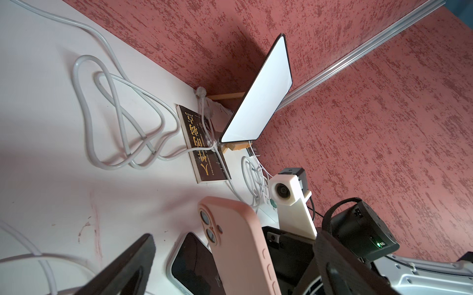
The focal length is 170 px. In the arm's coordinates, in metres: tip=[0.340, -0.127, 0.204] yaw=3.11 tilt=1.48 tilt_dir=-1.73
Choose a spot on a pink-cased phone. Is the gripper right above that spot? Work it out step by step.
Pink-cased phone: pixel (230, 222)
Going straight down, the gripper lands: below the picture
Gap right in the picture ≈ 0.017 m
Gap up in the picture ≈ 0.024 m
Picture right, in the arm's axes = (cos(yaw), sin(yaw)) = (cos(3.11), sin(3.11)) = (-1.000, 0.032)
Picture up, in the arm's axes = (-sin(yaw), cos(yaw)) = (-0.032, -1.000)
Move = gap right × picture right + gap up × picture up = 0.017 × (-1.000, 0.032) + 0.024 × (-0.032, -1.000) = (-0.018, -0.023) m
Goal = tip + move = (0.340, -0.127) + (-0.018, -0.023) = (0.322, -0.150) m
Length of the move = √((-0.018)² + (-0.023)²) = 0.029 m
Lined up (within 0.02 m)? 0.029 ≥ 0.02, so no
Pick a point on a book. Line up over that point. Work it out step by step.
Book: pixel (209, 172)
Going straight down, the gripper lands: below the picture
Gap right in the picture ≈ 0.124 m
Gap up in the picture ≈ 0.259 m
Picture right, in the arm's axes = (cos(yaw), sin(yaw)) = (cos(3.11), sin(3.11)) = (-1.000, 0.032)
Picture up, in the arm's axes = (-sin(yaw), cos(yaw)) = (-0.032, -1.000)
Move = gap right × picture right + gap up × picture up = 0.124 × (-1.000, 0.032) + 0.259 × (-0.032, -1.000) = (-0.132, -0.255) m
Goal = tip + move = (0.340, -0.127) + (-0.132, -0.255) = (0.208, -0.382) m
Length of the move = √((-0.132)² + (-0.255)²) = 0.287 m
Lined up before moving (within 0.02 m)? 0.287 ≥ 0.02, so no
